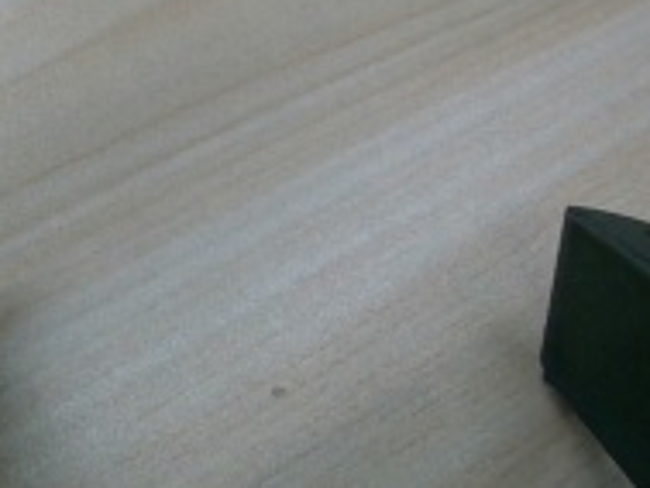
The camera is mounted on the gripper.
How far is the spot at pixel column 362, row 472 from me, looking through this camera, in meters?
It's roughly 0.102 m from the lens.
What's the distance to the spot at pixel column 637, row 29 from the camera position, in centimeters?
The depth is 14.7 cm.
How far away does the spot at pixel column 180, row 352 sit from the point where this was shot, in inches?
Roughly 4.1 in.
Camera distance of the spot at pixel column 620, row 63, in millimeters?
142 mm from the camera.
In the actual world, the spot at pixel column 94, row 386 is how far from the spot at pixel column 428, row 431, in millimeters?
It's about 46 mm.
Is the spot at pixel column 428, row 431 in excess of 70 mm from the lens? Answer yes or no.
Yes
